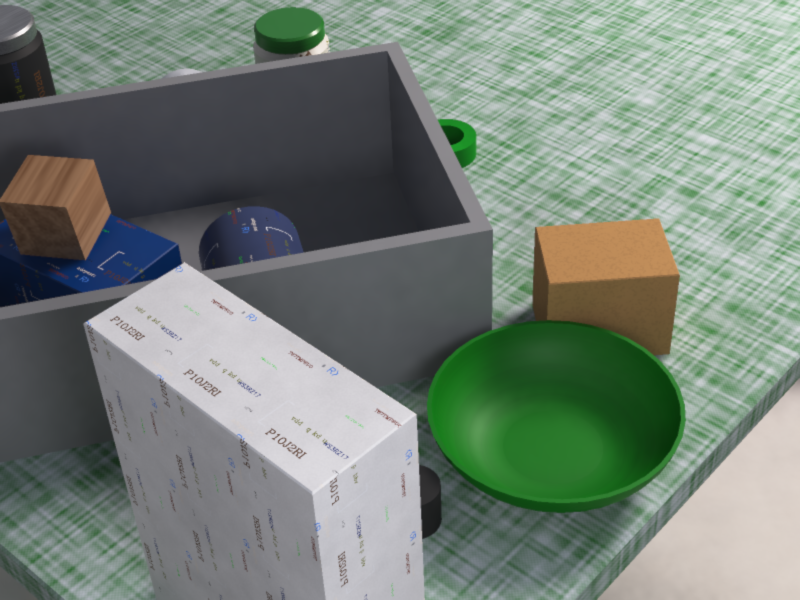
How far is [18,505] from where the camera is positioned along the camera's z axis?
2.715 ft

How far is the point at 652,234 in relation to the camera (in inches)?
35.36

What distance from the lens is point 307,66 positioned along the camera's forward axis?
1.009m

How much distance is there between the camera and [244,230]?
91.3 centimetres

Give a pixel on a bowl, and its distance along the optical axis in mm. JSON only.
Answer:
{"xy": [556, 415], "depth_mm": 864}

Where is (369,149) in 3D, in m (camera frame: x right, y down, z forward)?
(-0.025, -0.126, 1.072)

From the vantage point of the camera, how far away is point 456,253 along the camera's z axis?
2.752ft

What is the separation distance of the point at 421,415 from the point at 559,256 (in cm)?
14.5

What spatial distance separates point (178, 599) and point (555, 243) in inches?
14.01

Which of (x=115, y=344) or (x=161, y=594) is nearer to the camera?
(x=115, y=344)

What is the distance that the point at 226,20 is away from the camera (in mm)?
1320

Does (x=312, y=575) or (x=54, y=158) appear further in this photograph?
(x=54, y=158)

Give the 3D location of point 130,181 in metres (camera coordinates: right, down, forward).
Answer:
(-0.218, -0.096, 1.036)

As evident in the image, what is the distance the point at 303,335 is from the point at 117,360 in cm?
25.2

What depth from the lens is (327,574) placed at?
22.27 inches

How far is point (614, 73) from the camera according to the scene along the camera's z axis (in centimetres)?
120.9

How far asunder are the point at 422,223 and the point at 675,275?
0.736 ft
